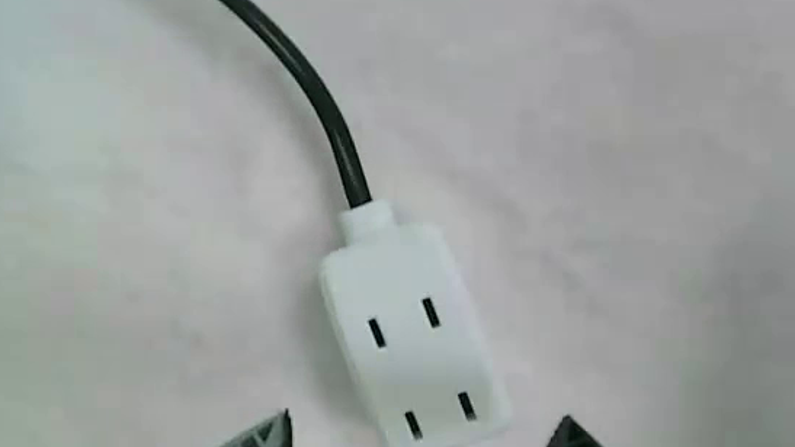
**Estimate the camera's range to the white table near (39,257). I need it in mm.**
160 millimeters.

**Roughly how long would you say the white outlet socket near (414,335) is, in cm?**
I'd guess 5.6 centimeters.

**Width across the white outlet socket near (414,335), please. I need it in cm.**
I'd estimate 2.8 centimeters.

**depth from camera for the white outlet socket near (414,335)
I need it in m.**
It's 0.137 meters away.

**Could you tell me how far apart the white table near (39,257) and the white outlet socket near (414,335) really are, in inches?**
I get 3.7 inches.

